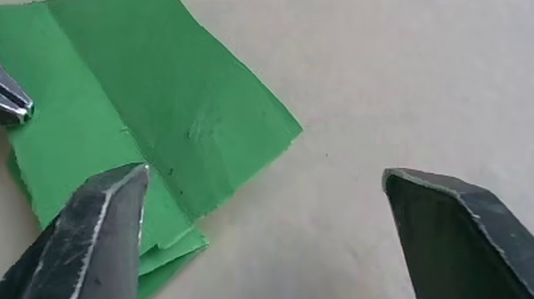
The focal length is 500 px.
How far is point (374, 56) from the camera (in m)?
0.146
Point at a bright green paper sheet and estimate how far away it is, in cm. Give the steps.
Pixel: (129, 84)
Edges: (25, 187), (197, 23)
Size in the image = sqrt((197 - 25)^2 + (187 - 23)^2) = 238 px
Real size ≈ 7.7 cm
Distance = focal length * real size / size in the image = 500 * 7.7 / 238 = 16.2 cm
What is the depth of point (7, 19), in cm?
18.5
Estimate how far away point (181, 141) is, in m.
0.152
